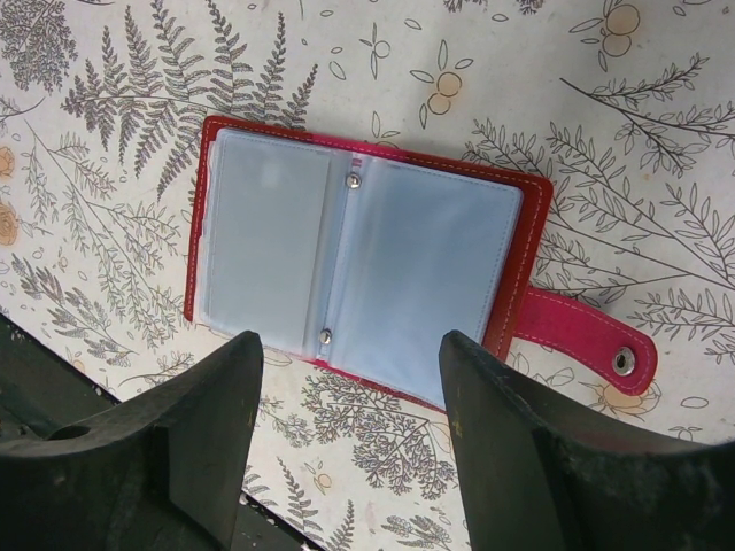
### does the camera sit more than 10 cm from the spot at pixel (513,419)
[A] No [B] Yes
[A] No

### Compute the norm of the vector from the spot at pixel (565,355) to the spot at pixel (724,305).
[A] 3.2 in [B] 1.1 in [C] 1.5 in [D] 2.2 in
[D] 2.2 in

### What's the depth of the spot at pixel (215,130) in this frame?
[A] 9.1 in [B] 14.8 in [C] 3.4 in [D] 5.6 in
[A] 9.1 in

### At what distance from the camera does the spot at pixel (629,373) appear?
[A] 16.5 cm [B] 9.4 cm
[A] 16.5 cm

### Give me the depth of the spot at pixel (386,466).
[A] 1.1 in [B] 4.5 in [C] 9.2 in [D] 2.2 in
[C] 9.2 in

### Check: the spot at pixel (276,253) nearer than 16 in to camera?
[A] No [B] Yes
[B] Yes

